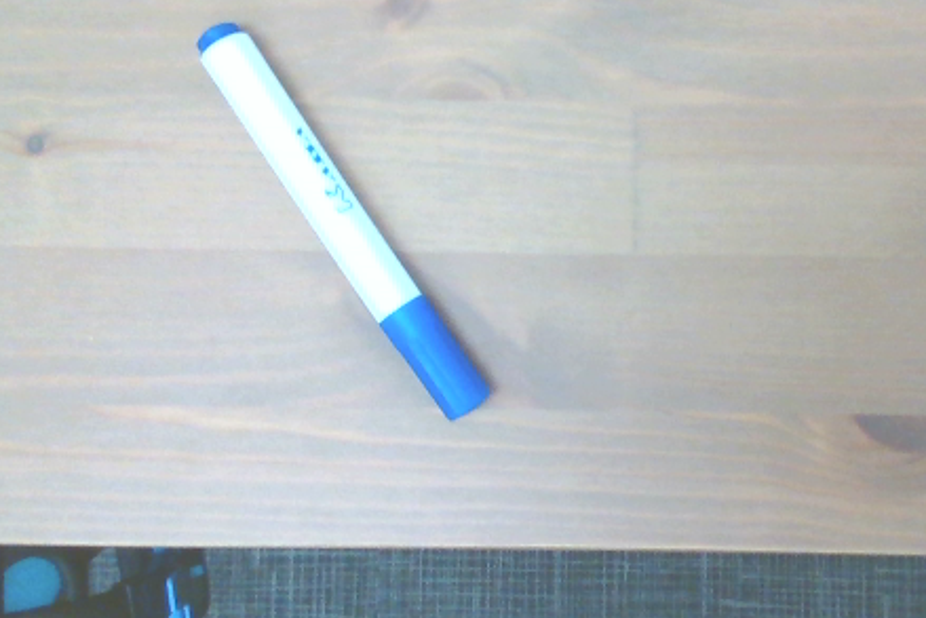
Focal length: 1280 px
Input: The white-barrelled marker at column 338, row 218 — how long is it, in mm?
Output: ~132 millimeters.
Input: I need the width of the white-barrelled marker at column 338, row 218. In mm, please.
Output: ~15 millimeters.
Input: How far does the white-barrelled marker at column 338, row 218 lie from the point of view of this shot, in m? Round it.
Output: ~0.36 meters.
